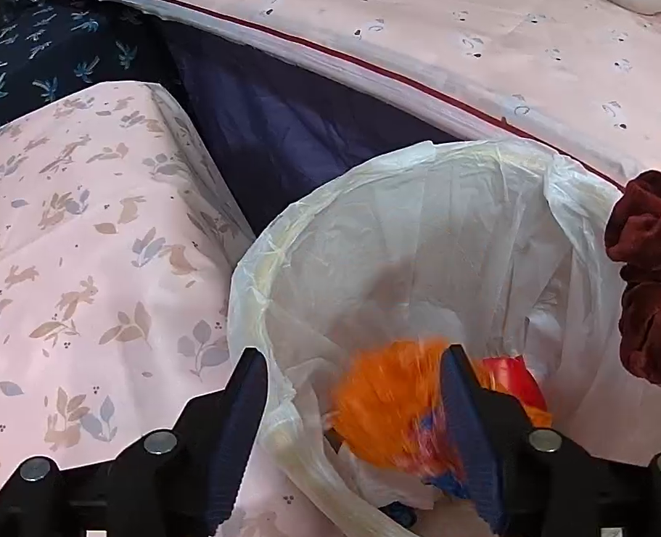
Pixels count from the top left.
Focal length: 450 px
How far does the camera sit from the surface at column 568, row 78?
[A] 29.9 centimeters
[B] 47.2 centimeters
A
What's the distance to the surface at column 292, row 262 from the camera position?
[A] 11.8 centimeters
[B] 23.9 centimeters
B
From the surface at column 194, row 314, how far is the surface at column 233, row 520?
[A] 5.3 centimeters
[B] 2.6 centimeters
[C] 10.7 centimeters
C
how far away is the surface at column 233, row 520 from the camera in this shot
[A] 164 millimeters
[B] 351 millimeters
A
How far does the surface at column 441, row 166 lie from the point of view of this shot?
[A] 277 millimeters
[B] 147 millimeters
A
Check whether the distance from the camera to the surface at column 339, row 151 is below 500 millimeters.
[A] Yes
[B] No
B
